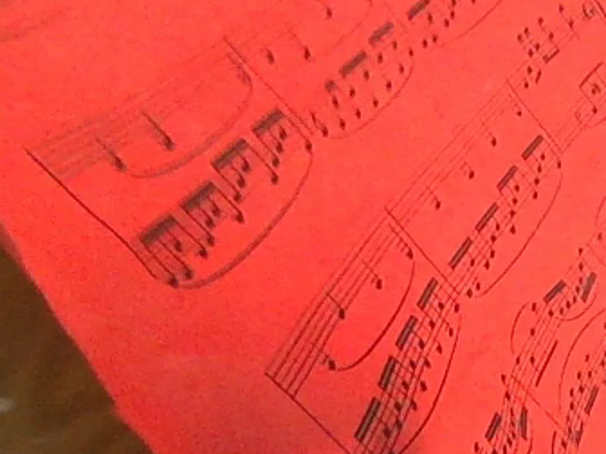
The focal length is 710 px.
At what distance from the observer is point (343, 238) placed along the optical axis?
145mm

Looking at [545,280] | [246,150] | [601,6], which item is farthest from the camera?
[601,6]

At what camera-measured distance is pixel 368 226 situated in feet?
0.487

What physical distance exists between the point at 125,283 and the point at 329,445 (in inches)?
1.86

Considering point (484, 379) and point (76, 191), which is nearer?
point (76, 191)

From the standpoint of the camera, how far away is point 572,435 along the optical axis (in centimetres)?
15.9

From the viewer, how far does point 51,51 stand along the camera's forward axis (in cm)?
12.9

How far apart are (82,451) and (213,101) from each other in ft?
0.219

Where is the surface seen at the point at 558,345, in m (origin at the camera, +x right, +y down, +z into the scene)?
(0.062, 0.029, 0.163)

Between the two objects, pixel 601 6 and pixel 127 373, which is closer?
pixel 127 373

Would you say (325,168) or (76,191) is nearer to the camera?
(76,191)

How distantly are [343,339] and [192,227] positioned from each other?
0.118ft

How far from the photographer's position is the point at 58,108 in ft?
0.418

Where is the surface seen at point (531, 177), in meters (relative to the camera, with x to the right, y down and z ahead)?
(0.057, -0.012, 0.171)

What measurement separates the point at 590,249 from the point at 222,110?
3.90 inches

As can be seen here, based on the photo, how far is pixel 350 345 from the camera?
0.459 ft

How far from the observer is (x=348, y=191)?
0.148 metres

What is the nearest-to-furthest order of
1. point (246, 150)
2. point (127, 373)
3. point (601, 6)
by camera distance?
point (127, 373) → point (246, 150) → point (601, 6)

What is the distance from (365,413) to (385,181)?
49 millimetres

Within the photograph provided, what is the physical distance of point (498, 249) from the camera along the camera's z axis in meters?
0.162

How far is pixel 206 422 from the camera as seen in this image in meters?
0.124

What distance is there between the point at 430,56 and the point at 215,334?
83 mm

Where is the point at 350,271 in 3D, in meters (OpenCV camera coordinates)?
(0.010, 0.009, 0.144)
